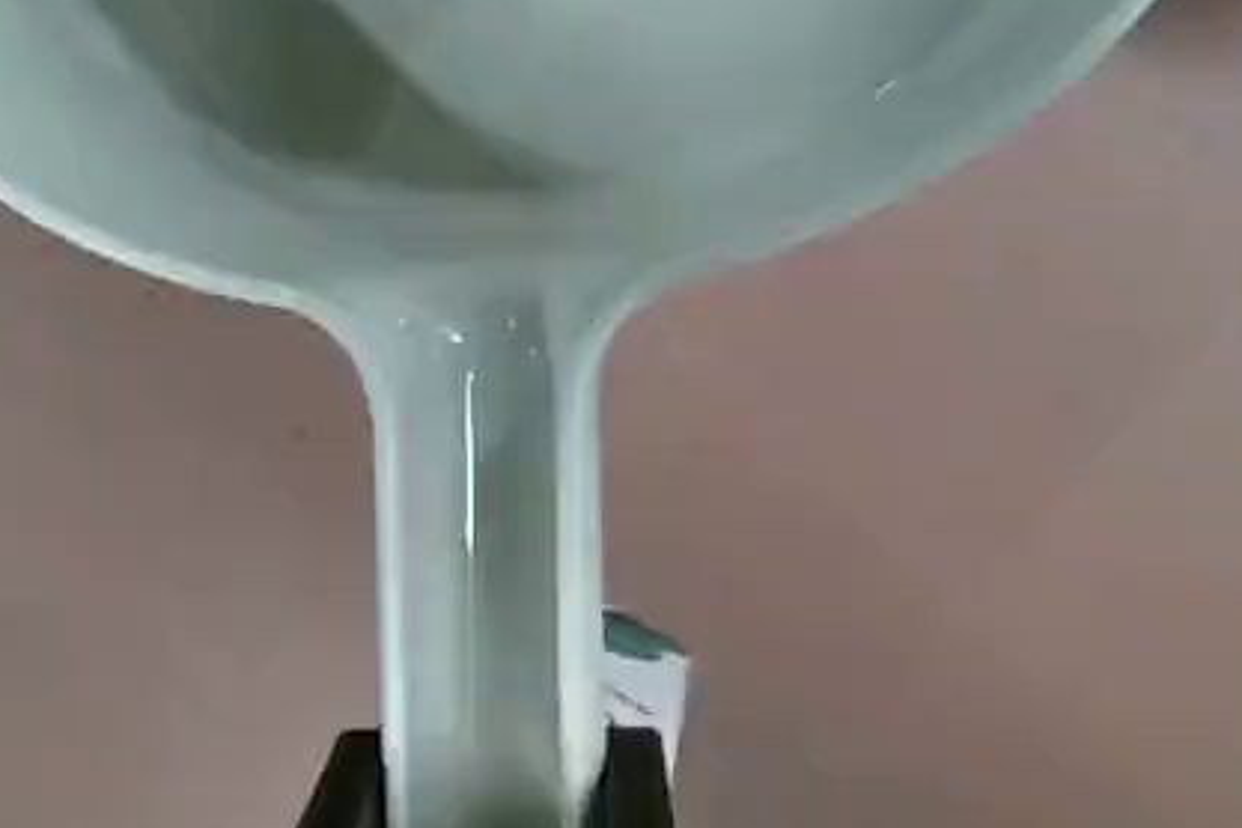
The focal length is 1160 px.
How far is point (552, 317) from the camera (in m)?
0.15
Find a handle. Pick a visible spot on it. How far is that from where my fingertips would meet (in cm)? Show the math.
Where the fingertips would meet: pixel (506, 775), depth: about 15.6 cm
Handle: pixel (483, 388), depth: about 14.5 cm
Ahead = object depth - fingertip depth = 14.5 - 15.6 = -1.1 cm
Right of the fingertips: about -0.2 cm
Down from the fingertips: about -5.2 cm
Distance = sqrt(ahead^2 + right^2 + down^2) = sqrt((-1.1)^2 + (-0.2)^2 + (-5.2)^2) = 5.3 cm
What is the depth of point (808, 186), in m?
0.16
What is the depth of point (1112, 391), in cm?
39.7
